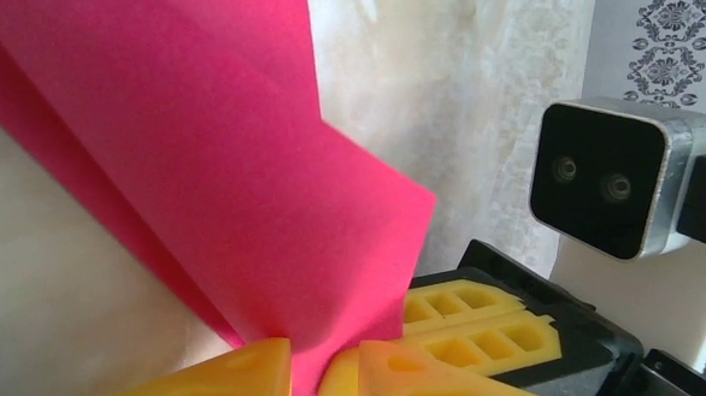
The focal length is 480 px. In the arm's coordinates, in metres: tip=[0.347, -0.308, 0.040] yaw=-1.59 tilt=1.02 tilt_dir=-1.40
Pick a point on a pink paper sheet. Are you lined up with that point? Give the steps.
Pink paper sheet: at (42, 19)
Where the gripper would land if lowered vertically: (243, 328)
Error right in the picture ≈ -0.024 m
Error up in the picture ≈ 0.064 m
Picture right, in the arm's axes = (cos(yaw), sin(yaw)) = (cos(-1.59), sin(-1.59)) = (-0.019, -1.000)
Picture up, in the arm's axes = (-sin(yaw), cos(yaw)) = (1.000, -0.019)
Move = error right × picture right + error up × picture up = -0.024 × (-0.019, -1.000) + 0.064 × (1.000, -0.019) = (0.064, 0.023) m
Goal = tip + move = (0.347, -0.308) + (0.064, 0.023) = (0.411, -0.285) m
Distance to move = √(0.064² + 0.023²) = 0.068 m
Lined up (within 0.02 m)? 0.068 ≥ 0.02, so no
